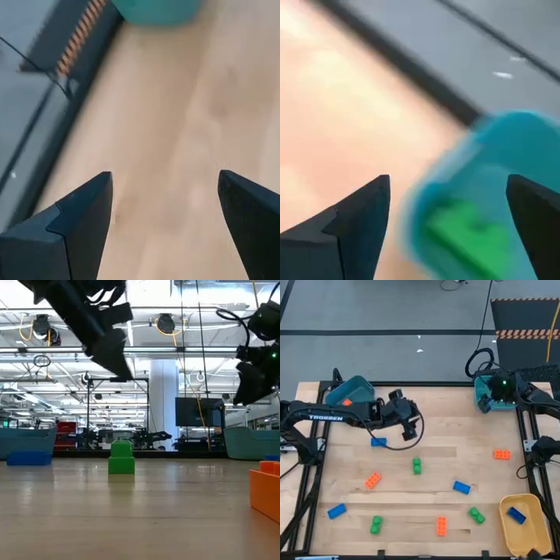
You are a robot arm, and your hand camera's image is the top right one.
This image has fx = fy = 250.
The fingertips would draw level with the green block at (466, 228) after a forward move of 8.5 centimetres.
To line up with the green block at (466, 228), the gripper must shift right.
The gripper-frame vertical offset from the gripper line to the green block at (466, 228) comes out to 9.5 centimetres down.
